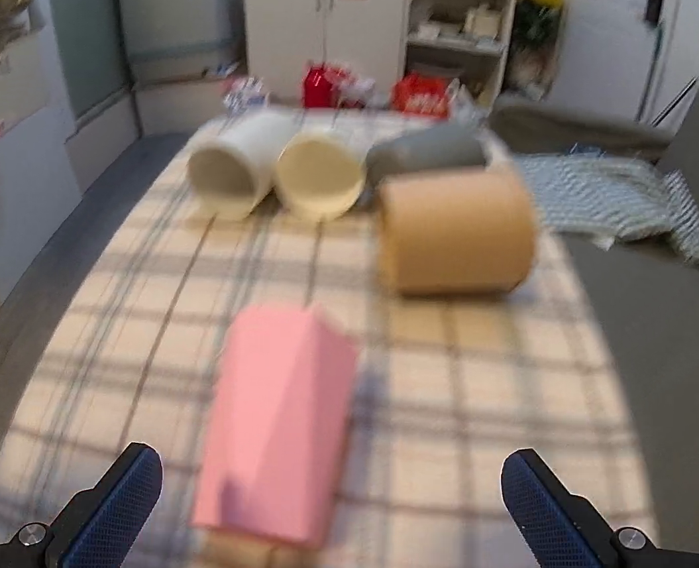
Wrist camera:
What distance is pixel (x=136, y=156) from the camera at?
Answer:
Approx. 63.5 in
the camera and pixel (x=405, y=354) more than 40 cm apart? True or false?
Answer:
False
